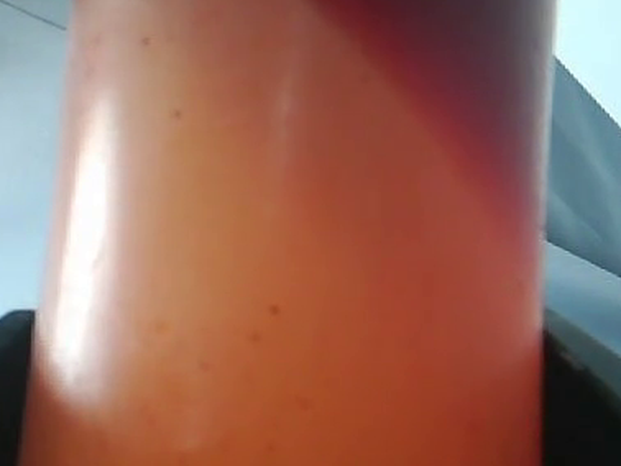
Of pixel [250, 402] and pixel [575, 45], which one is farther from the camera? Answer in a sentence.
Pixel [575, 45] is more distant.

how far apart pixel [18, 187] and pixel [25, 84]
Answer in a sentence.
They're about 12.8 centimetres apart.

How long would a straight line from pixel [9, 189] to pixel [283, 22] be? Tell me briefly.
Roughly 88.6 centimetres.

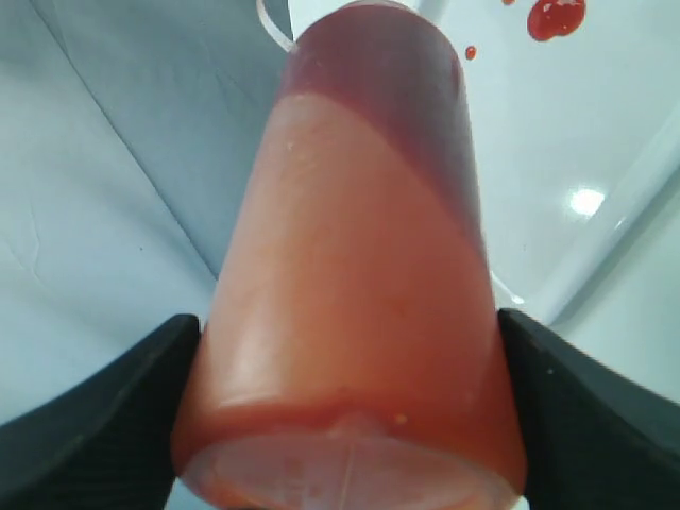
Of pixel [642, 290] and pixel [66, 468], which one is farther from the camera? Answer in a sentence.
Pixel [642, 290] is more distant.

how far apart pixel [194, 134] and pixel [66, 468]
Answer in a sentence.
They're about 105.5 centimetres apart.

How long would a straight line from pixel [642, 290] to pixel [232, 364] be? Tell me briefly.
Roughly 25.7 centimetres.

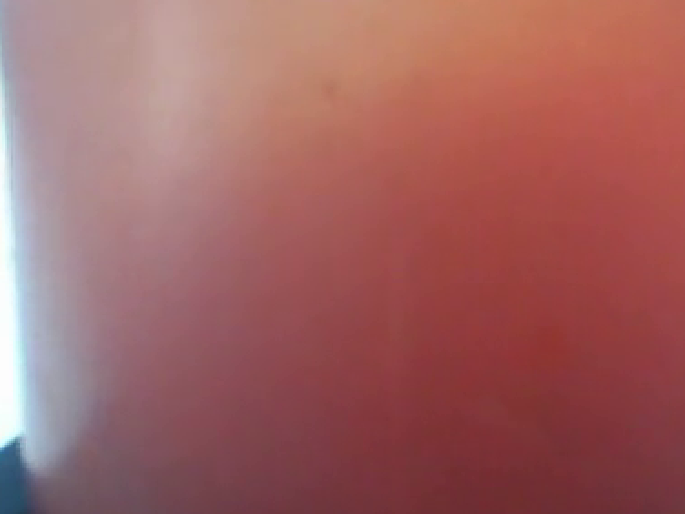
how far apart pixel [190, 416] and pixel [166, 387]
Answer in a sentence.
They're about 0.3 centimetres apart.

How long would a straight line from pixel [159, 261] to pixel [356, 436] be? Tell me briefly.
Roughly 1.8 centimetres.

